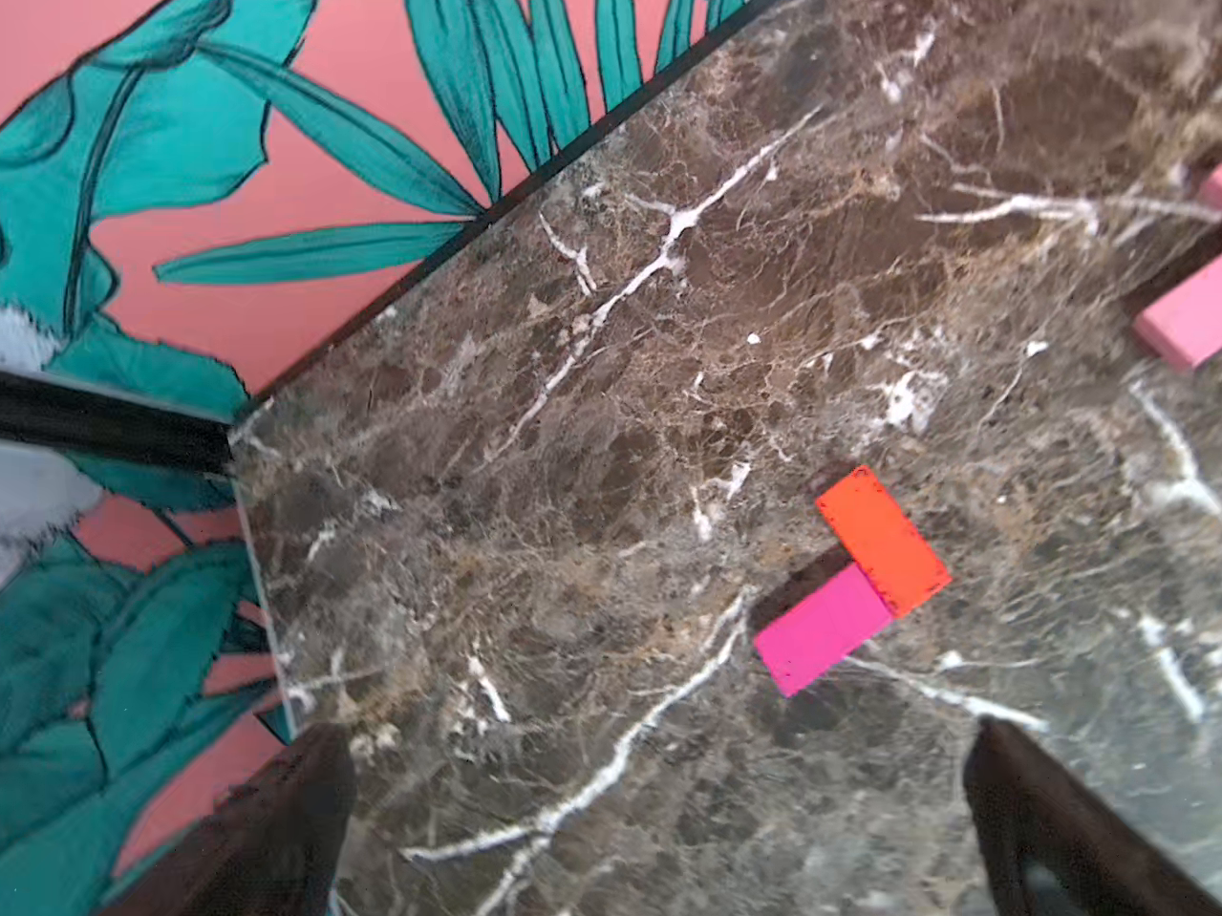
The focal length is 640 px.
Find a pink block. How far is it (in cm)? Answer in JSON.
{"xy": [840, 614], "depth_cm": 29.5}
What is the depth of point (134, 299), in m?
0.389
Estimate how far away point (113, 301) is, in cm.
38.4
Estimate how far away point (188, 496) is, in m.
0.483
